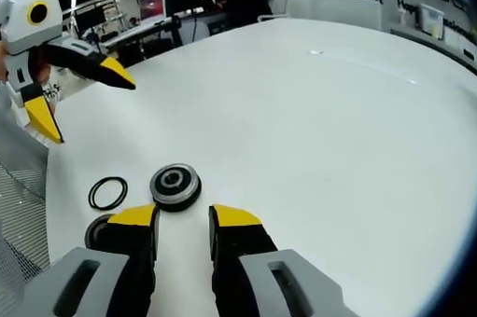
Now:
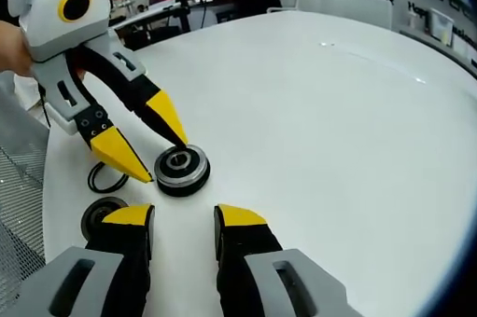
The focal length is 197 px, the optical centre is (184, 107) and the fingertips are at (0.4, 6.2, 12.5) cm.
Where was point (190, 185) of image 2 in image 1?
[183, 201]
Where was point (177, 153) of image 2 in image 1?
[170, 172]
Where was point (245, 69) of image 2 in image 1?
[236, 83]
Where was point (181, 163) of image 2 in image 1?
[174, 181]
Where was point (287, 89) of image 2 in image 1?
[276, 101]
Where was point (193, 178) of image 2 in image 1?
[186, 195]
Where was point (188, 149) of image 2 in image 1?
[180, 168]
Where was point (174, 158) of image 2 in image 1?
[167, 177]
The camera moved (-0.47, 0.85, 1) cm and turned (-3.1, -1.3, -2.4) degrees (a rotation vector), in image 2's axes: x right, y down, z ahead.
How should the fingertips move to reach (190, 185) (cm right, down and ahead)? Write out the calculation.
Same point in image 1: (183, 201)
Lens distortion: small
Corrected for the turn = (183, 201) rotated by (3.1, 1.3, 2.4) degrees = (184, 188)
Parallax in x = 184 − 190 = -6 px, too small to triangulate
Depth by eye ≈ 13.3 cm
Right of the camera ≈ 0.4 cm
Down from the camera ≈ 5.6 cm
From the fingertips = (right, down, depth) − fingertips = (0.4, 5.6, 13.3) − (0.4, 6.2, 12.5) = (0.0, -0.6, 0.8) cm
Between the fingers? maybe
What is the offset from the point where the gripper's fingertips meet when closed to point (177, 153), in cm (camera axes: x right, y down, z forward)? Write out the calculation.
Same point in image 1: (170, 172)
Lens distortion: small
Corrected for the turn = (170, 172) rotated by (3.1, 1.3, 2.4) degrees = (172, 160)
Parallax in y = 160 − 153 = 7 px, too small to triangulate
Depth by eye ≈ 15.3 cm
Right of the camera = (x − centre x) × depth / focal length = (177 − 184) × 15.3 / 197 = -0.5 cm
Down from the camera = (y − centre y) × depth / focal length = (153 − 107) × 15.3 / 197 = 3.6 cm
From the fingertips = (right, down, depth) − fingertips = (-0.5, 3.6, 15.3) − (0.4, 6.2, 12.5) = (-0.9, -2.6, 2.8) cm
Between the fingers? no
